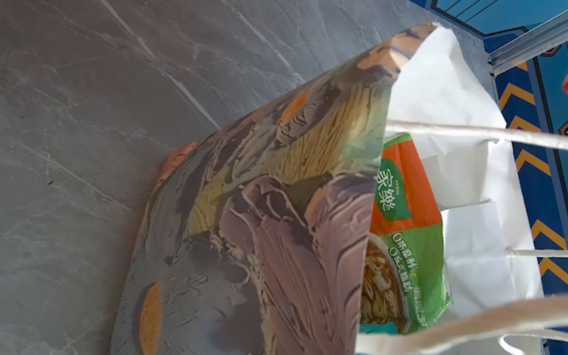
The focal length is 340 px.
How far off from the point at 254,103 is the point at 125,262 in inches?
7.86

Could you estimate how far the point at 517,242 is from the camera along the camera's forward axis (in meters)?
0.208

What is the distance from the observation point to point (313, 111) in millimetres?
116

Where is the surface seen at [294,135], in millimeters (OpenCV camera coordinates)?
(4, -13, 118)

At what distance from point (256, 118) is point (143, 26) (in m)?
0.271

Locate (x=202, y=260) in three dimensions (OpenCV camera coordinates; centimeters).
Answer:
(-3.0, 3.0, 13.9)

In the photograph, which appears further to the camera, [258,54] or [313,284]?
[258,54]

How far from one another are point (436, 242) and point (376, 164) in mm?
116

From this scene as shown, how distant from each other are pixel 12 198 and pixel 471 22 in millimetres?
793

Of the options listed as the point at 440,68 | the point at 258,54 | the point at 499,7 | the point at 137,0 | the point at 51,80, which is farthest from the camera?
the point at 499,7

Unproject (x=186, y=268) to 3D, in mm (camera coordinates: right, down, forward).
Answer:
(-39, 36, 150)

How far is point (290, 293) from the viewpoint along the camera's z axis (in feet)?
0.324

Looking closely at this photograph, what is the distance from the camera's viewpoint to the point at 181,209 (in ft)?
0.566

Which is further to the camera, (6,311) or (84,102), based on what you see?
(84,102)

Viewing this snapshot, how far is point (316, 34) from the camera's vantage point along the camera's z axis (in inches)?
18.91

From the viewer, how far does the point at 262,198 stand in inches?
4.65

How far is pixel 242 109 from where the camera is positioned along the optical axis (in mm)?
397

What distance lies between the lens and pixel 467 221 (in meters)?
0.204

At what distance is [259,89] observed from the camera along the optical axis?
1.356 ft

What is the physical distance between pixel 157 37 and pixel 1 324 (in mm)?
255

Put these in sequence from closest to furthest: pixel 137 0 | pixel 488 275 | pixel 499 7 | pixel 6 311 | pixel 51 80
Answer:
pixel 488 275 → pixel 6 311 → pixel 51 80 → pixel 137 0 → pixel 499 7

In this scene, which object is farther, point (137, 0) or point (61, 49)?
point (137, 0)

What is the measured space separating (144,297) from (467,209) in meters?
0.196
